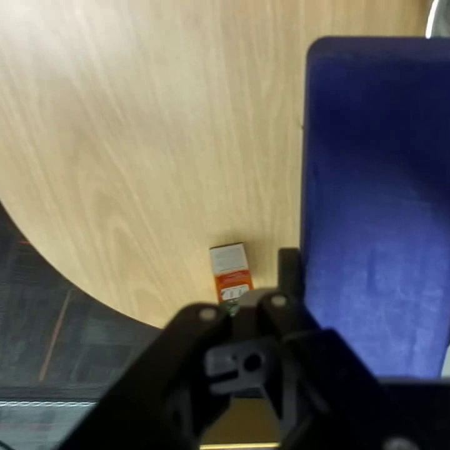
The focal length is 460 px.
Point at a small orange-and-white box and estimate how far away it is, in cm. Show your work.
Location: (232, 277)
Opposite edges: (214, 276), (249, 268)
Apparent size = √((249 - 214)² + (276 - 268)²) = 36 px
Real size ≈ 4.8 cm
Distance from the camera = focal length × real size / apparent size = 460 × 4.8 / 36 = 61.3 cm
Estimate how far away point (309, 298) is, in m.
0.14
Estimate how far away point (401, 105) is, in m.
0.12
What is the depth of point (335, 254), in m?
0.14
